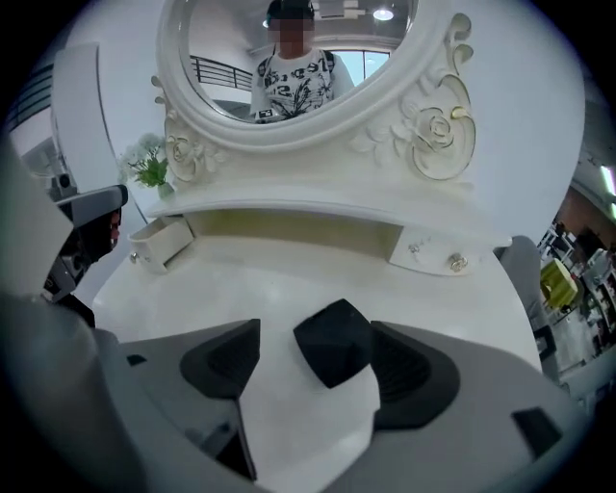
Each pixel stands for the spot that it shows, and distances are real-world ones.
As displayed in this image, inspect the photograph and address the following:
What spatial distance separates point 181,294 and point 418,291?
0.35 m

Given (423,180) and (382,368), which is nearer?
(382,368)

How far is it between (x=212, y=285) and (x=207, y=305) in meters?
0.03

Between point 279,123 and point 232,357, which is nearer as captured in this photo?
point 232,357

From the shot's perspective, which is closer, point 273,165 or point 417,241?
point 417,241

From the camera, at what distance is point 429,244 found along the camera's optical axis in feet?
0.50

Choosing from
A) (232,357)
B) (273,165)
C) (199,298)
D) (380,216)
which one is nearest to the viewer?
(232,357)

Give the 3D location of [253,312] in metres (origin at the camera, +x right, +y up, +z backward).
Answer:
(-0.068, -0.075, -0.162)

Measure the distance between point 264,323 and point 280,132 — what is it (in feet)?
0.91

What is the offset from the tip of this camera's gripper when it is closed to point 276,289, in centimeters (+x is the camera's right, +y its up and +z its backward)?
(-3.7, 0.2, -7.9)

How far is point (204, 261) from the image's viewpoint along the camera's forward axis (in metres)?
0.23

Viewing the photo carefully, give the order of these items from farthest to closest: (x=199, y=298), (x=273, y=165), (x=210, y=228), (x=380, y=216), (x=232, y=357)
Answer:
(x=210, y=228)
(x=273, y=165)
(x=199, y=298)
(x=380, y=216)
(x=232, y=357)

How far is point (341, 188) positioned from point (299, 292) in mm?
157

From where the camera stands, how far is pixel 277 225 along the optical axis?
292mm

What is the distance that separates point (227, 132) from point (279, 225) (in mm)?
207

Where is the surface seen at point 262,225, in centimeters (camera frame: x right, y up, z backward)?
(-10.0, 5.2, -29.5)

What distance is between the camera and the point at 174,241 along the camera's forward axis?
0.23 metres

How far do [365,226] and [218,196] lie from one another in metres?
0.27

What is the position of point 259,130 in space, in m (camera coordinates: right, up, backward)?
(-0.084, 0.201, -0.195)

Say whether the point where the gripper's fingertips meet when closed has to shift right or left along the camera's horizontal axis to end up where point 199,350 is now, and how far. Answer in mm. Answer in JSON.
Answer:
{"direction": "left", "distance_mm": 36}

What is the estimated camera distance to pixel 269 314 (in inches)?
6.32

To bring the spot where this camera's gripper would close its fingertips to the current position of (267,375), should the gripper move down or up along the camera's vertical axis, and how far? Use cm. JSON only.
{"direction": "down", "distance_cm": 6.9}

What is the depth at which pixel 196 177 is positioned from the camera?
0.944ft

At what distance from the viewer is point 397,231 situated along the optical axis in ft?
0.57

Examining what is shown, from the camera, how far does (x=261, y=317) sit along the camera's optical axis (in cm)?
15.8

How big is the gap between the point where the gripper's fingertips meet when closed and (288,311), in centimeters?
6.2

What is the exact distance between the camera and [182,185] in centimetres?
30.8
